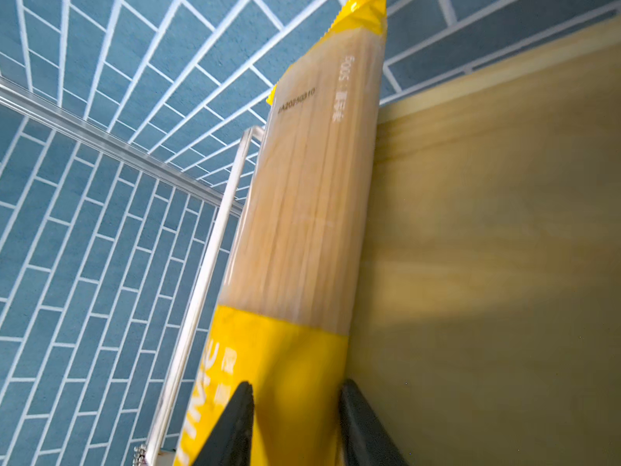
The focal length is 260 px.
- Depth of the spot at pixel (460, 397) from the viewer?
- The depth is 0.082 metres.
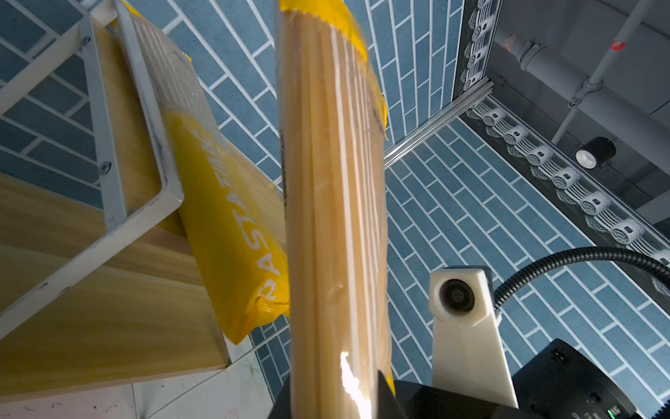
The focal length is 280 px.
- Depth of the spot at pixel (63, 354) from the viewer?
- The depth is 0.231 metres.
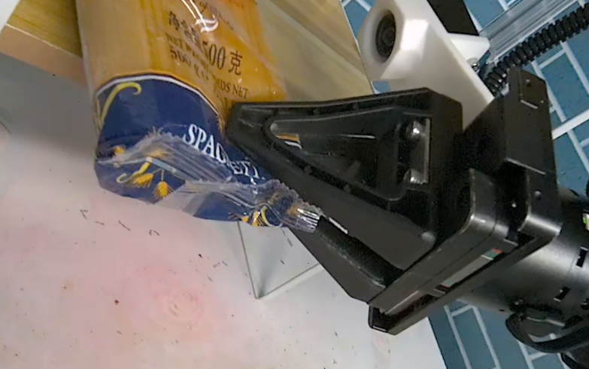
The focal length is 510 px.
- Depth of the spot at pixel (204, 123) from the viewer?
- The depth is 0.163 metres.
